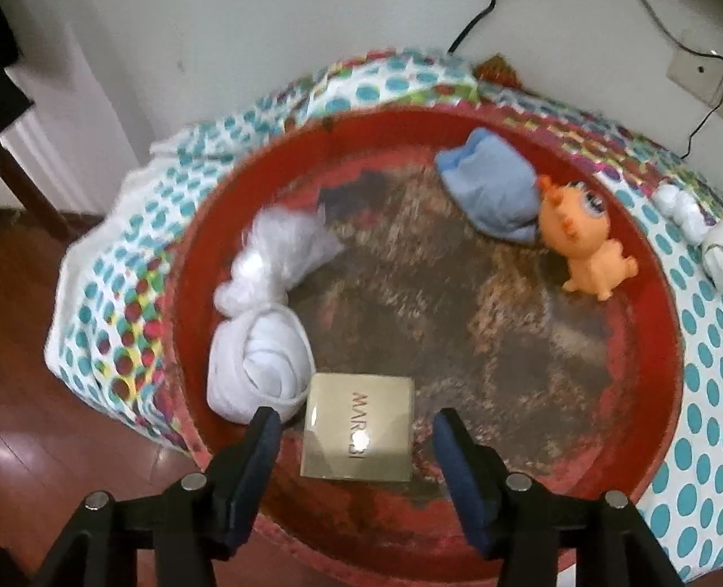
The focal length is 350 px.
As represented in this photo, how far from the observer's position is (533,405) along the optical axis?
0.174 meters

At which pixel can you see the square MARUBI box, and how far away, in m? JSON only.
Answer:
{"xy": [359, 428], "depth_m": 0.129}

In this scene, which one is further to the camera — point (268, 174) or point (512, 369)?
point (268, 174)

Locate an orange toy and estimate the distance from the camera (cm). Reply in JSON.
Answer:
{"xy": [584, 243], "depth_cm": 17.0}

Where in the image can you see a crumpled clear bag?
(277,261)

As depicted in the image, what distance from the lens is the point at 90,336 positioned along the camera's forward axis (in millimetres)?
326

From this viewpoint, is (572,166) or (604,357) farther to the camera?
(572,166)

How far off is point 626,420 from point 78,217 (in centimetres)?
157.9

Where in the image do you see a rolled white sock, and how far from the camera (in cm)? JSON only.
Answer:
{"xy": [259, 371], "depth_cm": 13.9}

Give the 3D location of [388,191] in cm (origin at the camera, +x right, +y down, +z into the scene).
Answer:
(2.0, -7.7, 25.5)

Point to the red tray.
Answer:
(663, 383)

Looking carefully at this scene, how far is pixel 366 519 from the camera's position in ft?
0.478

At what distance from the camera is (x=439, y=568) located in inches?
4.59

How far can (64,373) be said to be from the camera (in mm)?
322

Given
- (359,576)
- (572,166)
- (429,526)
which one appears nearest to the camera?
(359,576)

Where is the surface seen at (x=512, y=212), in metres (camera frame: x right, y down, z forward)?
(0.099, -0.055, 0.211)

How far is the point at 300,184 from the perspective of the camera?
259 mm

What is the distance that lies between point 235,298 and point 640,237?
0.276 metres

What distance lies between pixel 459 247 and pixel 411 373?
9.5 centimetres

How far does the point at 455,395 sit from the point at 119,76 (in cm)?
79.0

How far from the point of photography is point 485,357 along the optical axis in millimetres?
190

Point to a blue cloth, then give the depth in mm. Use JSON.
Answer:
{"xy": [492, 193], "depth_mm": 213}

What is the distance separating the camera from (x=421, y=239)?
0.761 ft
